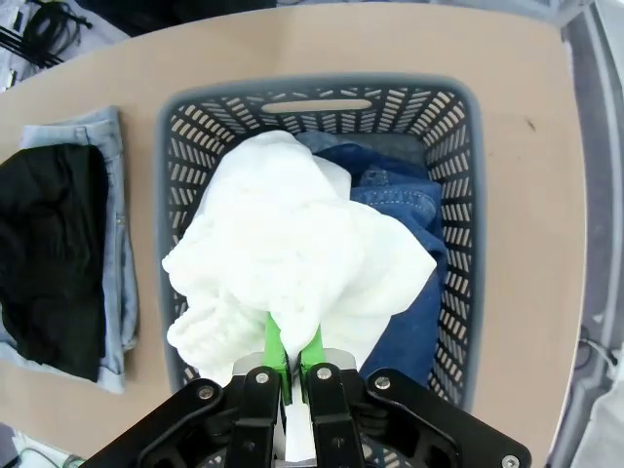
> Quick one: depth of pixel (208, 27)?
The camera sees pixel (208, 27) at a depth of 0.341 m.
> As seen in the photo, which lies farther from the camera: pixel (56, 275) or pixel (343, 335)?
Comparing pixel (343, 335) and pixel (56, 275), the more distant object is pixel (56, 275).
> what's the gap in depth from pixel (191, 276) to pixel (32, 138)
With pixel (191, 276) set to zero depth, pixel (32, 138) sits at 0.142 m.
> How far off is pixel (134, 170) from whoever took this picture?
The distance between the camera and pixel (134, 170) comes out to 0.360 m.
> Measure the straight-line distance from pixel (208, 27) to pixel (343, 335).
Measured in 3D, the distance from pixel (208, 27) to pixel (343, 335) is 0.368 m.
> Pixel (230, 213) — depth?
The distance from the camera to pixel (230, 213) is 0.156 m.
